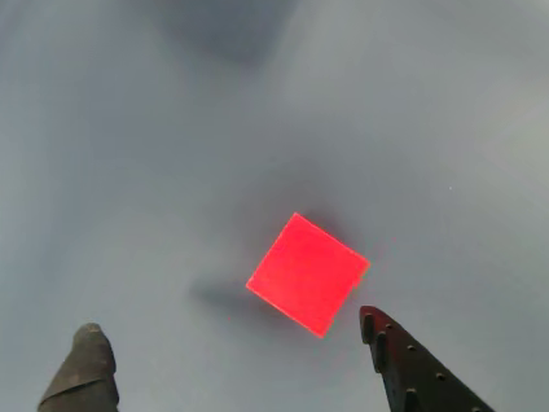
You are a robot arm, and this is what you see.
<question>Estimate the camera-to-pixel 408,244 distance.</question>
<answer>About 15.2 centimetres.</answer>
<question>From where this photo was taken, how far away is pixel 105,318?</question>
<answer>About 15.2 centimetres.</answer>
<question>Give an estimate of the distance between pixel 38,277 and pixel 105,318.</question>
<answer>About 3.7 centimetres.</answer>
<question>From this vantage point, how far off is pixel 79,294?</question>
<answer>About 15.4 centimetres.</answer>
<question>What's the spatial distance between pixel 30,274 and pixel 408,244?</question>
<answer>About 17.9 centimetres.</answer>
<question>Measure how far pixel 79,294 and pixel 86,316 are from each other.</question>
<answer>About 1.1 centimetres.</answer>
